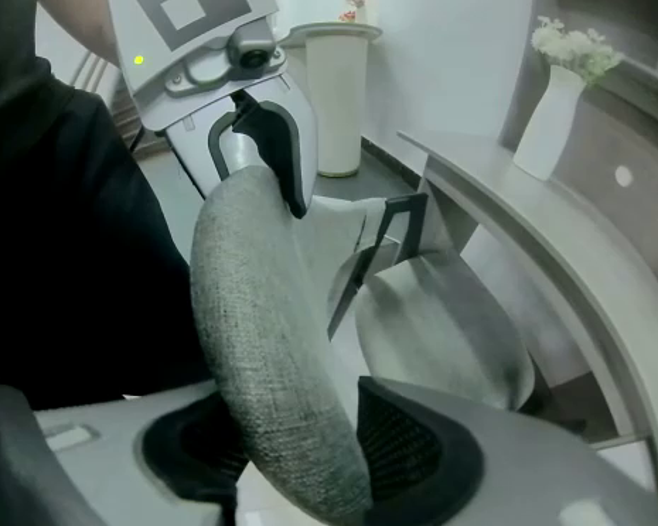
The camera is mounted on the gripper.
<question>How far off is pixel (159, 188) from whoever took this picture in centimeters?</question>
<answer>Pixel (159, 188) sits 122.9 cm from the camera.</answer>
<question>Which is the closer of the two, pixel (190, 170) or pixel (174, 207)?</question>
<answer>In the comparison between pixel (190, 170) and pixel (174, 207), the closer to the camera is pixel (190, 170).</answer>
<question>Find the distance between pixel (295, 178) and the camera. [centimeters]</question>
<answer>The depth of pixel (295, 178) is 16.3 cm.</answer>
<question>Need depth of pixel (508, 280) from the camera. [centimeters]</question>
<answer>Pixel (508, 280) appears at a camera distance of 65.7 cm.</answer>
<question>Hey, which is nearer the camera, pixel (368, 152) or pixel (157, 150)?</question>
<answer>Of pixel (368, 152) and pixel (157, 150), nearest the camera position is pixel (368, 152).</answer>
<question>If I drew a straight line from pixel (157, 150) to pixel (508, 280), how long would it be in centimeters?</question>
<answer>Straight-line distance, pixel (157, 150) to pixel (508, 280): 290.8 cm.</answer>
